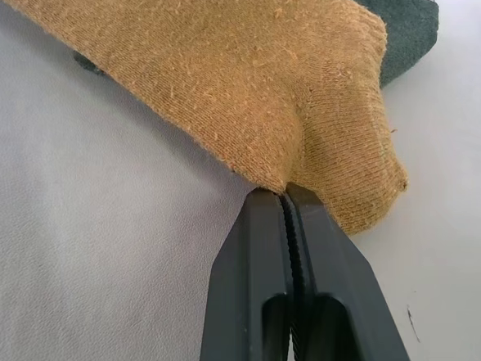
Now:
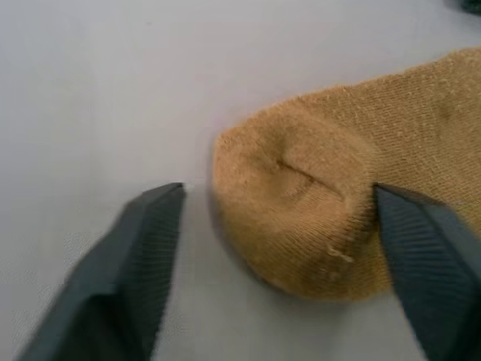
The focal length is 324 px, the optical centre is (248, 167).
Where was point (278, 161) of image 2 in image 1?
moved
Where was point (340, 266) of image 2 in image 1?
moved
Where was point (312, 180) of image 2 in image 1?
moved
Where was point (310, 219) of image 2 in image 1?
moved
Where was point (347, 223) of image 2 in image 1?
moved
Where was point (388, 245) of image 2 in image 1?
on the gripper
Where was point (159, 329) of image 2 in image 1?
on the gripper
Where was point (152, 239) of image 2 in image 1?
on the gripper
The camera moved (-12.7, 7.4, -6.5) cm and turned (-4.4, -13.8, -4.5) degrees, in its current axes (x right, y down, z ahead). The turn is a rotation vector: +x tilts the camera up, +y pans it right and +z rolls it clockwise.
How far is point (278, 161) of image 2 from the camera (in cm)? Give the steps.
In image 1: it moved, so can't triangulate
Depth ≈ 10.5 cm
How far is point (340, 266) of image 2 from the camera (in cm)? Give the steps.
In image 1: it moved, so can't triangulate
Depth ≈ 8.9 cm
